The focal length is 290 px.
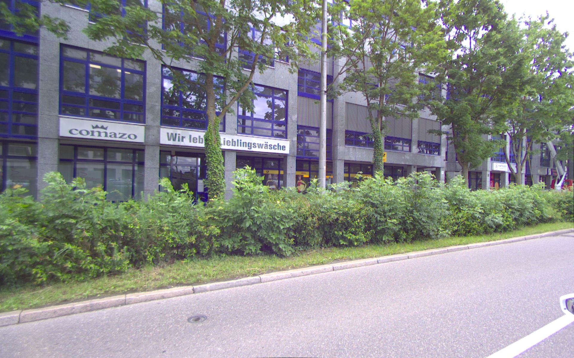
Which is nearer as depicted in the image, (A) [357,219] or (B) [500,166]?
(A) [357,219]

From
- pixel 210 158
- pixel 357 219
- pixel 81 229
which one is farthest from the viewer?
pixel 210 158

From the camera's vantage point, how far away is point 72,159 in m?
14.1

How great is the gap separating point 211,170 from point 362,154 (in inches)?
492

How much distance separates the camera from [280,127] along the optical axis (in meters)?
17.2

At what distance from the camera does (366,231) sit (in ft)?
22.6

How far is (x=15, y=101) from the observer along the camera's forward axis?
11.5 m

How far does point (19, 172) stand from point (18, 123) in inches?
114

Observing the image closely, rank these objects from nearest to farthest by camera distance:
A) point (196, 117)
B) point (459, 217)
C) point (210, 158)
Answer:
1. point (459, 217)
2. point (210, 158)
3. point (196, 117)

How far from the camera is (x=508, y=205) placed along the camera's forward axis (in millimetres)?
10328

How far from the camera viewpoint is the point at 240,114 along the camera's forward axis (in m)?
15.8

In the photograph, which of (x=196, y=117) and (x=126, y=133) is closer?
(x=126, y=133)

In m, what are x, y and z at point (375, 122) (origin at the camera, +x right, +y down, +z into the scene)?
(4.39, -2.88, 15.02)

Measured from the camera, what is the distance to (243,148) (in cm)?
1580

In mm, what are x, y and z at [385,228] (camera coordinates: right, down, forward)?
(2298, 1077, 7043)

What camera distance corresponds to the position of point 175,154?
54.2ft

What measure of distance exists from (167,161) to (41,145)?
5660mm

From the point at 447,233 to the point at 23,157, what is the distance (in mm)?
17688

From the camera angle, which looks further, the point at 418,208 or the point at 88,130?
the point at 88,130

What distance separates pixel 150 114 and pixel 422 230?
39.7 ft

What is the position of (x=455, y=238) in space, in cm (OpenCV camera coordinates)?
(451, 151, 800)

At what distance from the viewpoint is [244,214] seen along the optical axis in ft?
17.8

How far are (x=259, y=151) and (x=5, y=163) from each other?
11.5 m
